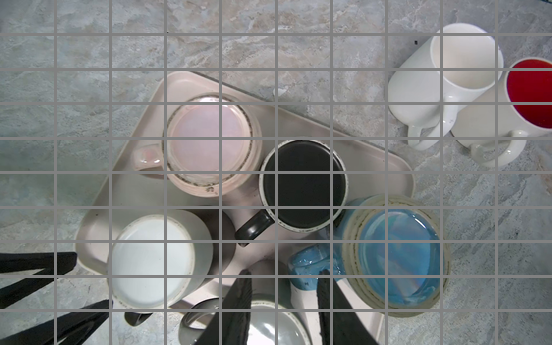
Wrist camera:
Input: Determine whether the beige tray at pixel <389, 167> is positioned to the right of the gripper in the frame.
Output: Yes.
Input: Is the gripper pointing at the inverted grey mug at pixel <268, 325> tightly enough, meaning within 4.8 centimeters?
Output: No.
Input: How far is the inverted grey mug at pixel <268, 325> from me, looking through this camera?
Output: 13.8 centimeters.
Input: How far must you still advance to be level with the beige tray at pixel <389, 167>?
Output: 19.4 centimeters.
